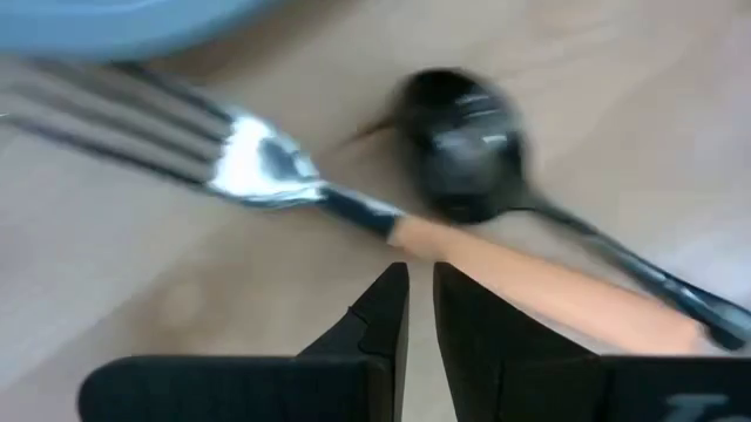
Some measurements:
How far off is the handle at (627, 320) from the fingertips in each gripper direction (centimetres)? 7.2 right, then 2.0 down, then 0.9 forward
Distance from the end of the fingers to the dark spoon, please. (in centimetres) 4.7
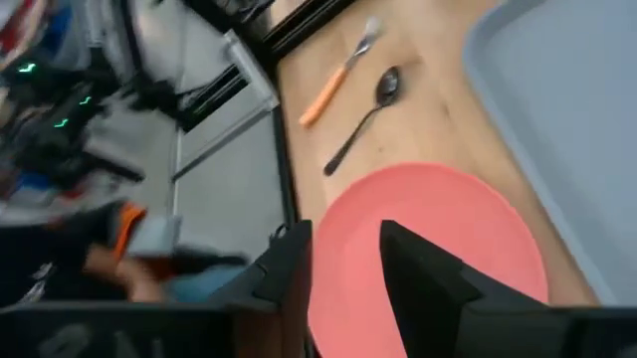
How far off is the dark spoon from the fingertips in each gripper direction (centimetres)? 8.5 right, then 1.8 up, then 35.5 forward
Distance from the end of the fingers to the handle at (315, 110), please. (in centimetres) 42.2
